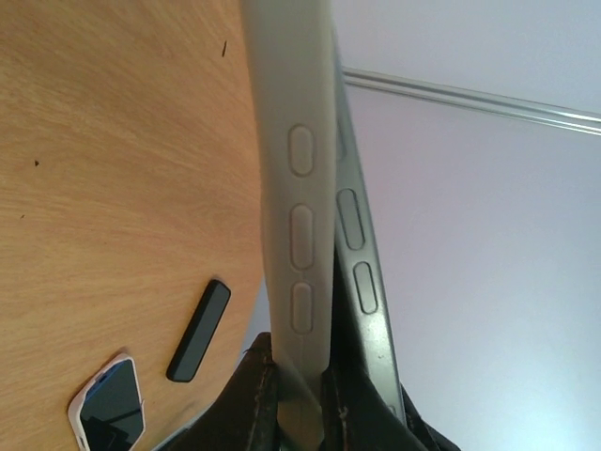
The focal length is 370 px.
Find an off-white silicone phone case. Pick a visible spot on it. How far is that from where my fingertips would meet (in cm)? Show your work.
Where the fingertips would meet: at (300, 353), depth: about 9.5 cm
Off-white silicone phone case: at (288, 33), depth: about 5.1 cm
Ahead = object depth - fingertip depth = 5.1 - 9.5 = -4.4 cm
Right of the fingertips: about -0.2 cm
Down from the fingertips: about -6.0 cm
Distance = sqrt(ahead^2 + right^2 + down^2) = sqrt((-4.4)^2 + (-0.2)^2 + (-6.0)^2) = 7.4 cm
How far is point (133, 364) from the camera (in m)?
0.399
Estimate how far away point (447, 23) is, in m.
0.565
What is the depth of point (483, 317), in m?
0.718
